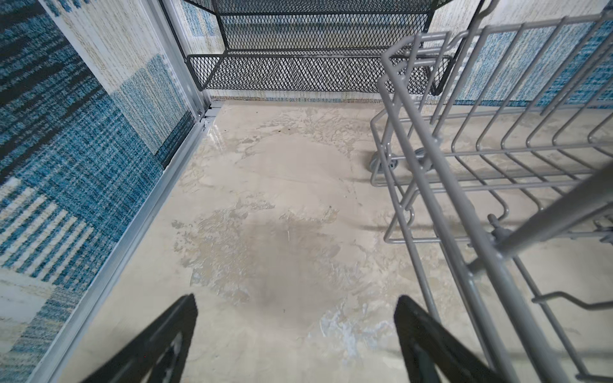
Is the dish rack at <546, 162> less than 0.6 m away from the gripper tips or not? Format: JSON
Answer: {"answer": true}
